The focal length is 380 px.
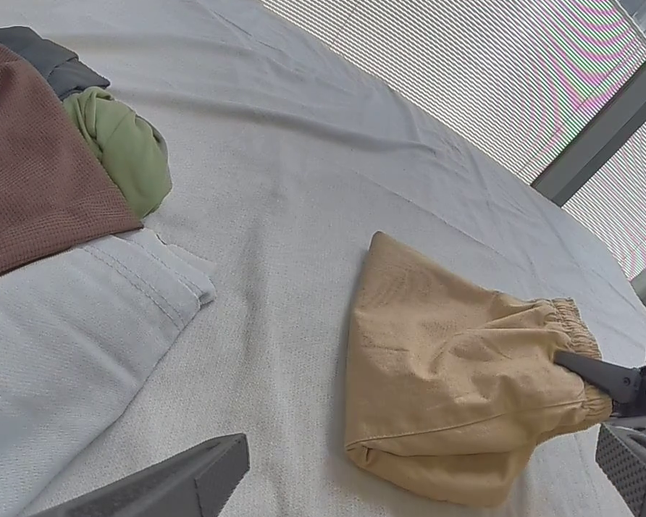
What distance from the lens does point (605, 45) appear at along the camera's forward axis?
0.948 meters

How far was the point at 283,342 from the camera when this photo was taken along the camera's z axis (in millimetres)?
287

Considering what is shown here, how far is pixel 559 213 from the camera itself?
113.6 cm

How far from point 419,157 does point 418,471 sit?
1.976 feet

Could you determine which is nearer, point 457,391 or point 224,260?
point 457,391

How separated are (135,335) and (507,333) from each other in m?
0.277

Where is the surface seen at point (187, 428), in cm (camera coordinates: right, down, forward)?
(-8.4, 9.9, 21.4)

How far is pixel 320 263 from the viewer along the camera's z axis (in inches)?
14.36

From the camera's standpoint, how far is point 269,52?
693 millimetres

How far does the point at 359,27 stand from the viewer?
1.054m

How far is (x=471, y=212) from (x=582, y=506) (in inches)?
20.35

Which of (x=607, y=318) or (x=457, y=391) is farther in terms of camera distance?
(x=607, y=318)

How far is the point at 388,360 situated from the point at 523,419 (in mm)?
109

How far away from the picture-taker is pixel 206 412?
0.226 meters

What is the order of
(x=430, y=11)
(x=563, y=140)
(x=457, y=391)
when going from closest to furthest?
1. (x=457, y=391)
2. (x=430, y=11)
3. (x=563, y=140)

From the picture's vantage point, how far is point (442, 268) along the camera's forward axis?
0.390m

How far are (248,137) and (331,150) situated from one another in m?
0.131

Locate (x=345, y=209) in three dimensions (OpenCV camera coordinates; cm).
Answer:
(2.5, -5.8, 44.8)

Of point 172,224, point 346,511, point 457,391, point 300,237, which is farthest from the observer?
point 300,237

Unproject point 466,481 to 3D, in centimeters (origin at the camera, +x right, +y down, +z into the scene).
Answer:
(9.5, 16.2, 23.1)

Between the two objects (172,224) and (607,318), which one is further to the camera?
(607,318)

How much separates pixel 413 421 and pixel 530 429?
8.7cm

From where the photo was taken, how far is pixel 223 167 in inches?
15.30
